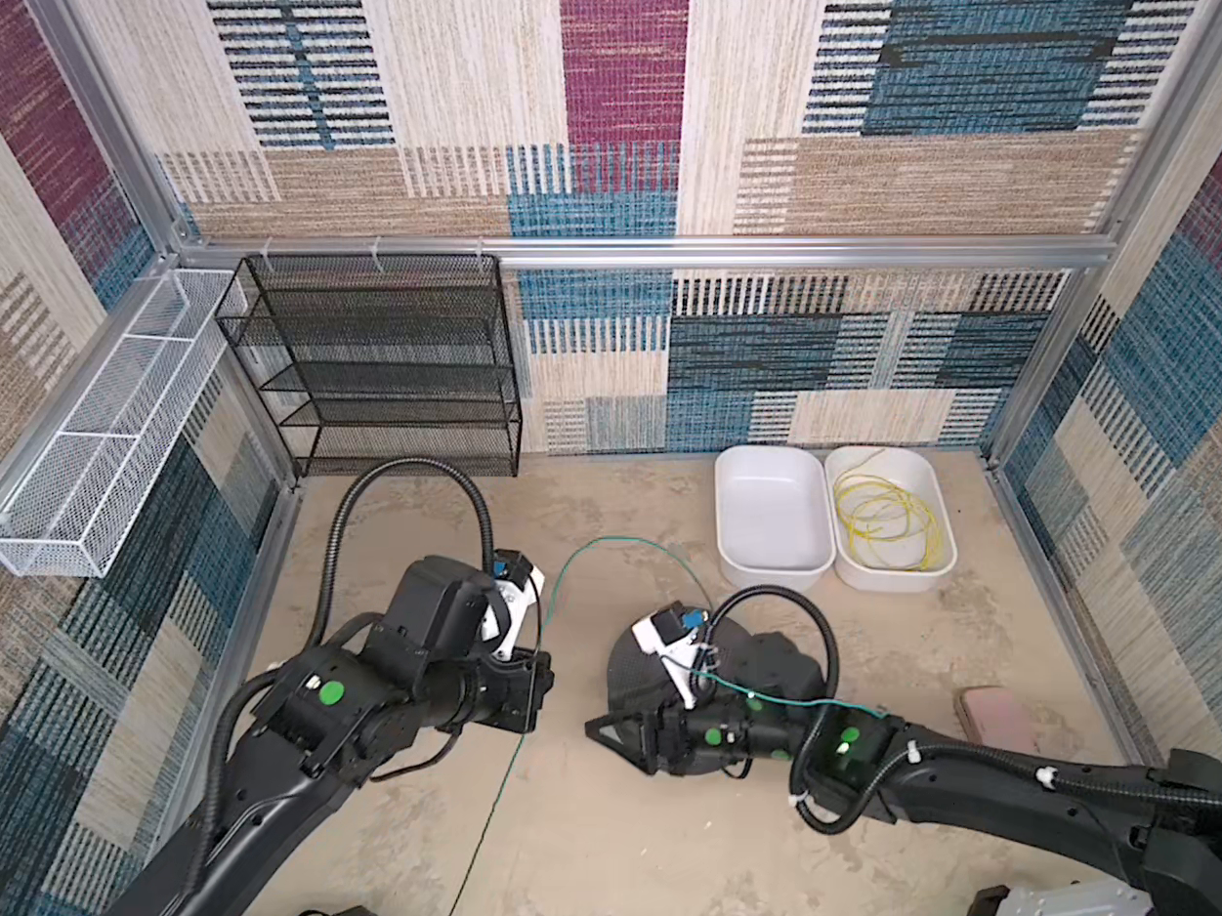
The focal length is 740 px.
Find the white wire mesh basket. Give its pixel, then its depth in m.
(56, 522), 0.703 m
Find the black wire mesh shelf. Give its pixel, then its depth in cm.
(361, 365), 112.7 cm
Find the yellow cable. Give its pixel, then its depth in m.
(888, 526), 1.138 m
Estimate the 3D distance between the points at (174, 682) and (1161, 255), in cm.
133.4
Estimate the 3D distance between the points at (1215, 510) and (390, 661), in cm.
89.0
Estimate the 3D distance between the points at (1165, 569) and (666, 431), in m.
0.716
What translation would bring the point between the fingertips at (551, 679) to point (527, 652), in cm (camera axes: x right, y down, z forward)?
-1.1, -4.1, -9.3
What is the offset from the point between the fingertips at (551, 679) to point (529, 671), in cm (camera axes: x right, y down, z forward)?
-0.8, -2.7, -10.5
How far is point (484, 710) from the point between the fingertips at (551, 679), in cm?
12.6
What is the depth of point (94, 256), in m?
0.828
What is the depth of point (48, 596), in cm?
73.9
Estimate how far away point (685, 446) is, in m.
1.275
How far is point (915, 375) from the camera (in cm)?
117.8
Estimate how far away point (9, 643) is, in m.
0.691
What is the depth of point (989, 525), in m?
1.164
